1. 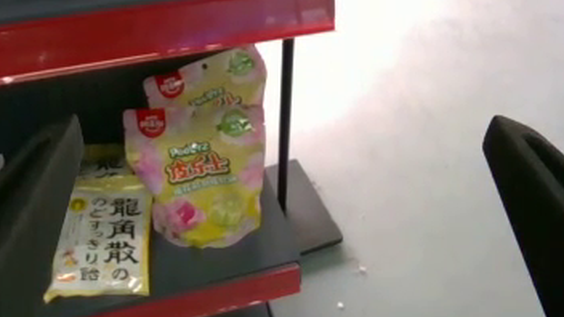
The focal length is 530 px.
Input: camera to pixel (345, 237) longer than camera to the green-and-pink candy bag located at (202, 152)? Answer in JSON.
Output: {"result": true}
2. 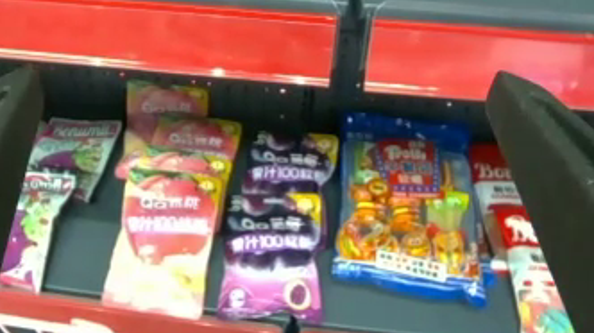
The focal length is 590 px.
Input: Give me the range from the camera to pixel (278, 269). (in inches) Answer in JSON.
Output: {"result_in": 26}
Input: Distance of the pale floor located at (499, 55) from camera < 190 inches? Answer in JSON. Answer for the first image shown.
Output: {"result": true}
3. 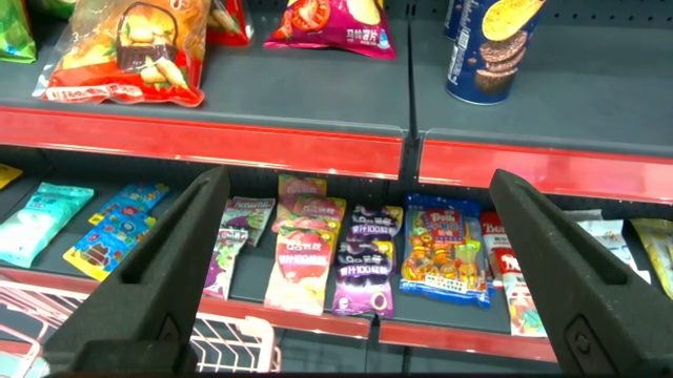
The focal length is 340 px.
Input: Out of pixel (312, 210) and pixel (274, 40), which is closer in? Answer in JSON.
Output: {"result": "pixel (274, 40)"}
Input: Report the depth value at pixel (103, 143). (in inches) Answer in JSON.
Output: {"result_in": 15}
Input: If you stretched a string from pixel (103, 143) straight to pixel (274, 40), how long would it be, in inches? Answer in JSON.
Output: {"result_in": 10}
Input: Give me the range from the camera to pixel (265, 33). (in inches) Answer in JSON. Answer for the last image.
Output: {"result_in": 19}
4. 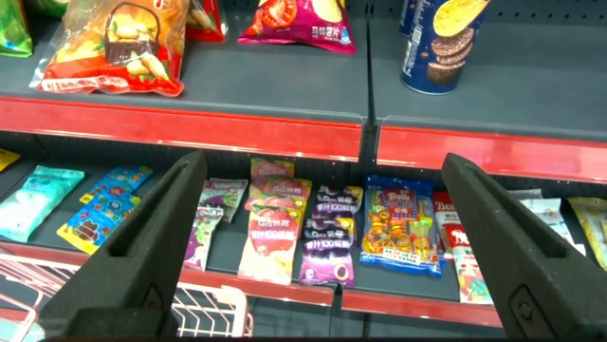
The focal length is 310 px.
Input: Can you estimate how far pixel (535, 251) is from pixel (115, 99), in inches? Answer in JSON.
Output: {"result_in": 16}
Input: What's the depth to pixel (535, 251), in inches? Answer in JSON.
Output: {"result_in": 3}
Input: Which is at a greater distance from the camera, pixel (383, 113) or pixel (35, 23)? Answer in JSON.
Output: {"result": "pixel (35, 23)"}
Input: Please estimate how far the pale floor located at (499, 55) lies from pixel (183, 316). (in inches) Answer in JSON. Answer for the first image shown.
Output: {"result_in": 69}
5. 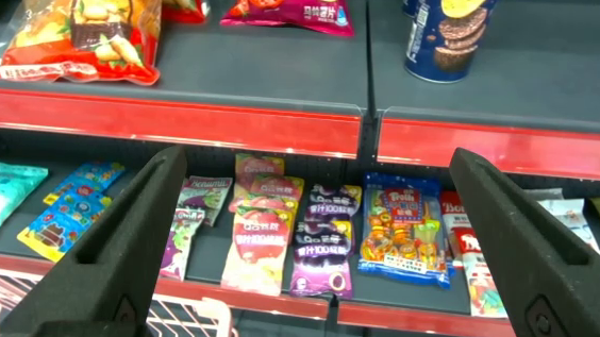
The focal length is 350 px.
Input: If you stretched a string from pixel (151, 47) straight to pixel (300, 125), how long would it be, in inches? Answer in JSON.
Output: {"result_in": 8}
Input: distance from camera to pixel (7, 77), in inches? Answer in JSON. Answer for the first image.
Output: {"result_in": 14}
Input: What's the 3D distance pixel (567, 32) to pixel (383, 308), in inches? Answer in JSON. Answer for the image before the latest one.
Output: {"result_in": 23}
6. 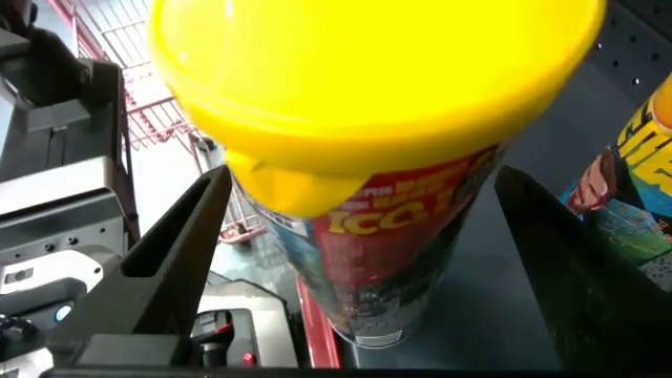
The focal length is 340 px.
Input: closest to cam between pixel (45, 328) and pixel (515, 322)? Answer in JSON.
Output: {"result": "pixel (515, 322)"}
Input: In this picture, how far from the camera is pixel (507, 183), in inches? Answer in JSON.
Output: {"result_in": 4}
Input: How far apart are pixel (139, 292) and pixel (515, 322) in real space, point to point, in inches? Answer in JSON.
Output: {"result_in": 8}
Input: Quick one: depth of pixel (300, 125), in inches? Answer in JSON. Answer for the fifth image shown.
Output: {"result_in": 13}
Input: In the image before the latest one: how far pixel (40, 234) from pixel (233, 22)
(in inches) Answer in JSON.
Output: {"result_in": 24}
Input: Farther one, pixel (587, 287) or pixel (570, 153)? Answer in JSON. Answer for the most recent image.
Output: {"result": "pixel (570, 153)"}
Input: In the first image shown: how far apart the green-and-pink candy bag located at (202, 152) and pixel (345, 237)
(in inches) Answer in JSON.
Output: {"result_in": 35}
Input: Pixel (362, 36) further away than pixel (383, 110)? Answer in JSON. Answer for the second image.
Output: {"result": false}
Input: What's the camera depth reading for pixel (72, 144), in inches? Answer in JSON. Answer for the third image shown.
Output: {"result_in": 15}
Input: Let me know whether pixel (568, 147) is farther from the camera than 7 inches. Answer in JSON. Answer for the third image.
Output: {"result": true}
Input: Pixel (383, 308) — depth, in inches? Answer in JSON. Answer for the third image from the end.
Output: {"result_in": 25}
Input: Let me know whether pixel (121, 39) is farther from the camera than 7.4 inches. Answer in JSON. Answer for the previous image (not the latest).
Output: {"result": true}
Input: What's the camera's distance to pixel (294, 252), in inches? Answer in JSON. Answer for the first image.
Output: {"result_in": 29}
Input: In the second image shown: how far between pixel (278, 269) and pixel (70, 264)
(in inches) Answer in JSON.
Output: {"result_in": 9}
